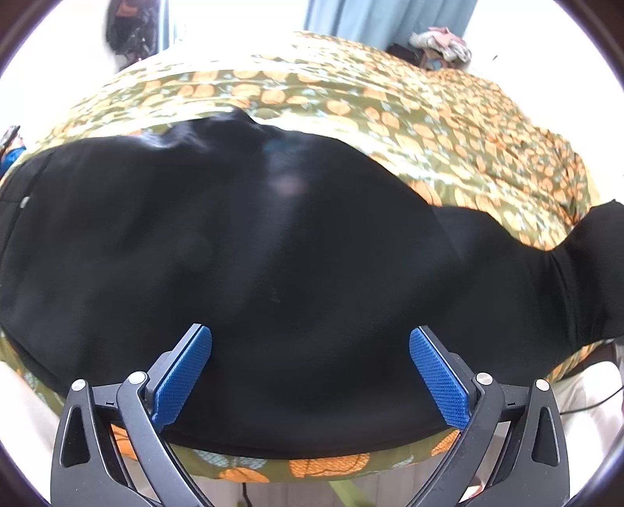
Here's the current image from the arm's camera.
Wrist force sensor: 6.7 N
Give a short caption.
A gripper with blue pads faces a black garment spread out on a bed.
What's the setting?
It looks like a bedroom with blue curtains at the back.
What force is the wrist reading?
The wrist force sensor reads 6.7 N.
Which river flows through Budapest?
The Danube flows through Budapest.
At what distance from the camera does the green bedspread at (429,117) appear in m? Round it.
0.38 m
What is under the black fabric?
A patterned bedspread
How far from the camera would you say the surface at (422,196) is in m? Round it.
0.21 m
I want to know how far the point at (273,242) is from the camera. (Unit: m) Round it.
0.13 m
